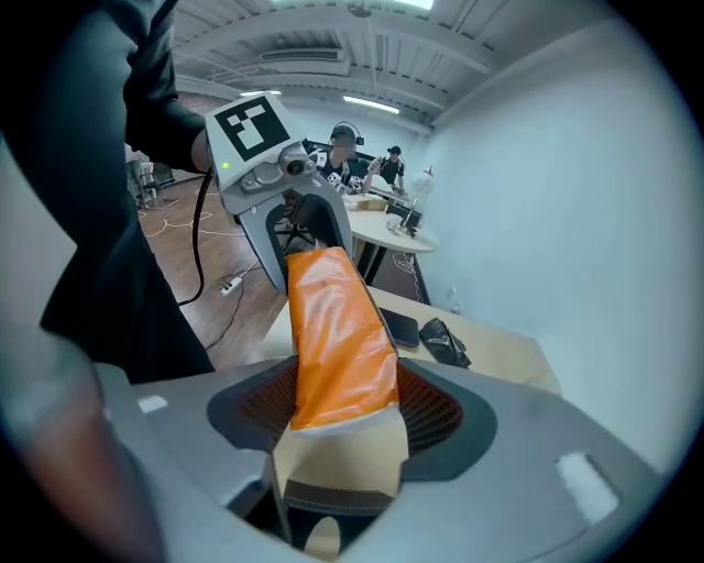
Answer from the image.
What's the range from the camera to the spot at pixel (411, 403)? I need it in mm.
I'd estimate 84 millimeters.
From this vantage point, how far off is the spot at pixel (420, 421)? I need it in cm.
7.4 centimeters, roughly.
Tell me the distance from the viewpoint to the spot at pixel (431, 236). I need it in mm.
1087 millimeters from the camera.
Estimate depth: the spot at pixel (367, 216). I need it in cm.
It's about 100.1 centimeters away.
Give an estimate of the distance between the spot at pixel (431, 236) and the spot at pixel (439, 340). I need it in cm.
That's roughly 95.3 centimeters.
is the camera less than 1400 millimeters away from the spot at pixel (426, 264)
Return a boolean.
false
